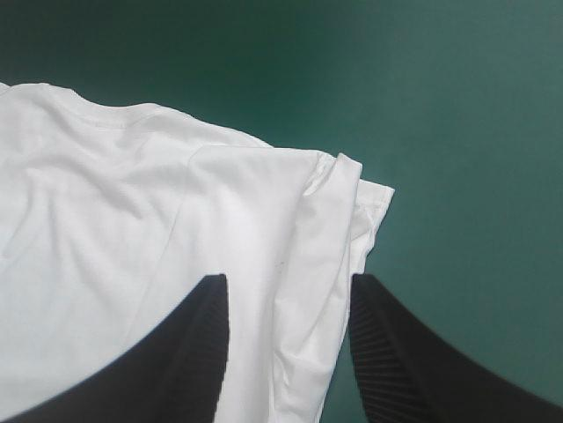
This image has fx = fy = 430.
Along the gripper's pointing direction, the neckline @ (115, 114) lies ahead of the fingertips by 37 centimetres.
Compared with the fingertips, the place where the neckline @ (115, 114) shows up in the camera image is higher.
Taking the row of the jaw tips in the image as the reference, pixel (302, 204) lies above it.
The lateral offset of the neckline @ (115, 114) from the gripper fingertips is 18 centimetres left.
